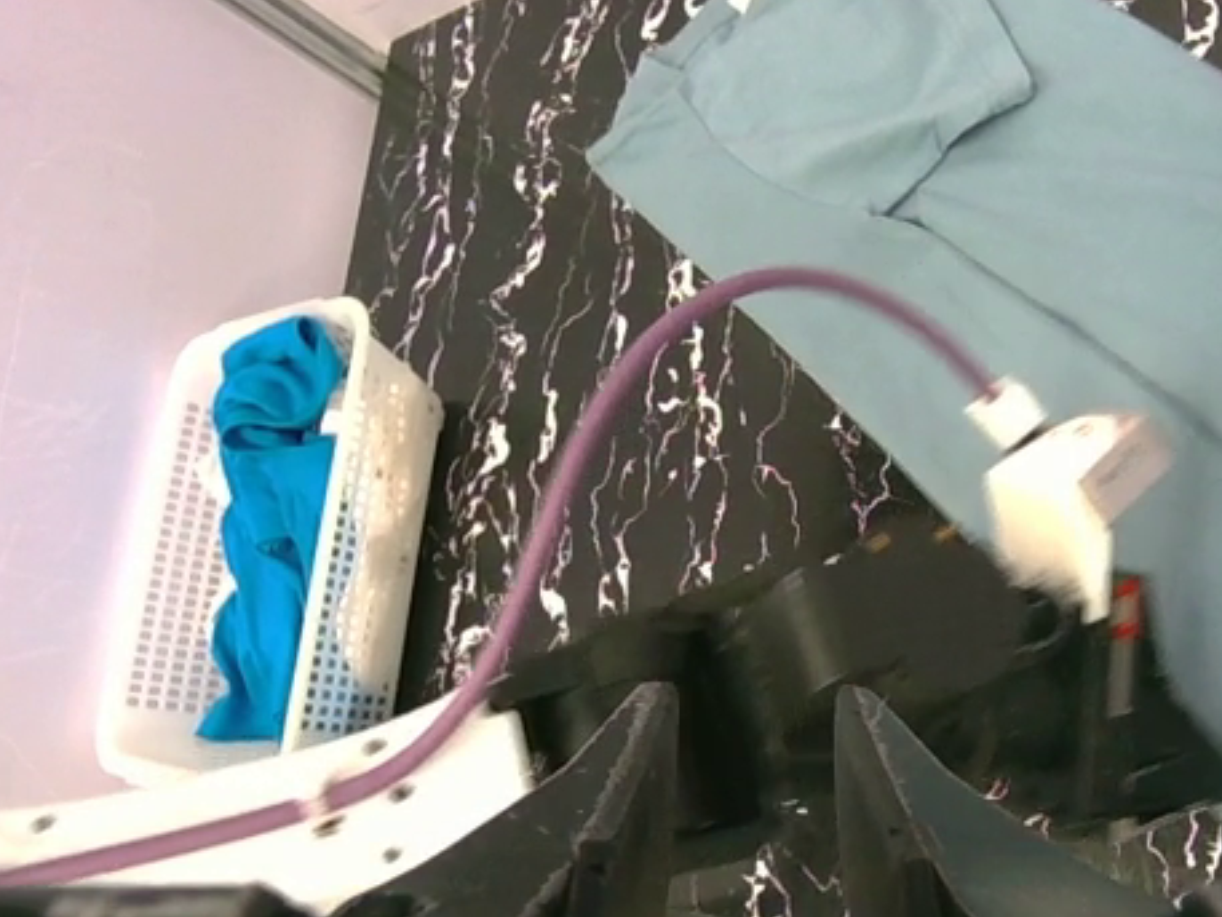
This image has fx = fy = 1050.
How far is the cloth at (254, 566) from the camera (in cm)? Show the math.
Physical size: about 32.8 cm
Edge pixels: (232, 739), (287, 323)
Size in the image = sqrt((287 - 232)^2 + (739 - 323)^2) = 420 px
Distance from the camera = focal length * physical size / size in the image = 1050 * 32.8 / 420 = 82.0 cm
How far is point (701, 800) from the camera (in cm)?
31.9
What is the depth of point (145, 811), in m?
0.302
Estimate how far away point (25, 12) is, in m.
0.762
